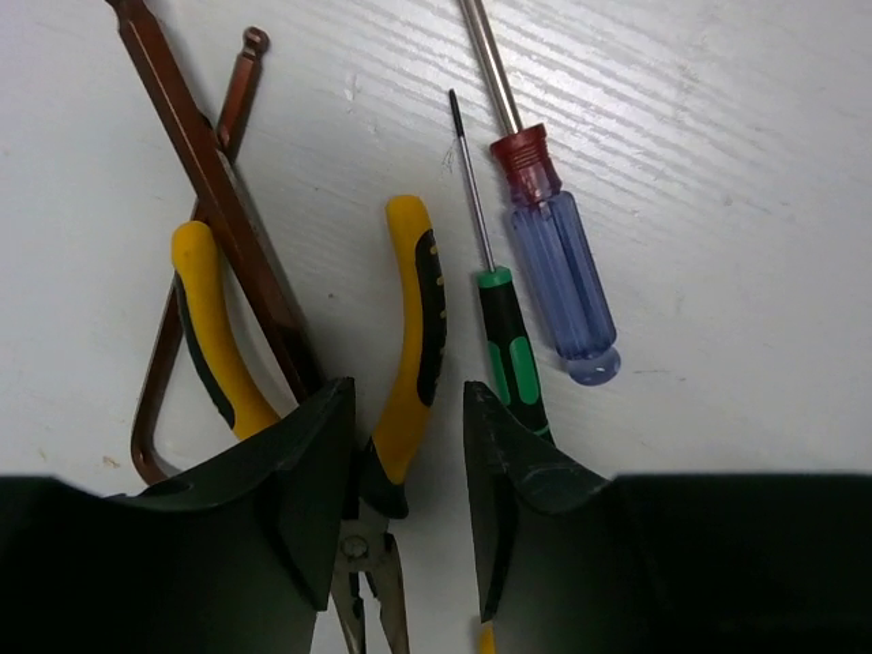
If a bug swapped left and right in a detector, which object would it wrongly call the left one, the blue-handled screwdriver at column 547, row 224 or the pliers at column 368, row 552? the blue-handled screwdriver
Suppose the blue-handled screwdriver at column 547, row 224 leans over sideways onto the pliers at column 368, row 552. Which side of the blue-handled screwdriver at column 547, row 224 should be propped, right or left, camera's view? left
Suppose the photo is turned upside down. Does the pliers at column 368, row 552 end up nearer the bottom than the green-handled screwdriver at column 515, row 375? no
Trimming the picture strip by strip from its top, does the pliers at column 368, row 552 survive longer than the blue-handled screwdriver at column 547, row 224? yes
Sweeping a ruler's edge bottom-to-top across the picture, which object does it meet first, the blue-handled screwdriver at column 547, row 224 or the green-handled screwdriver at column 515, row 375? the green-handled screwdriver
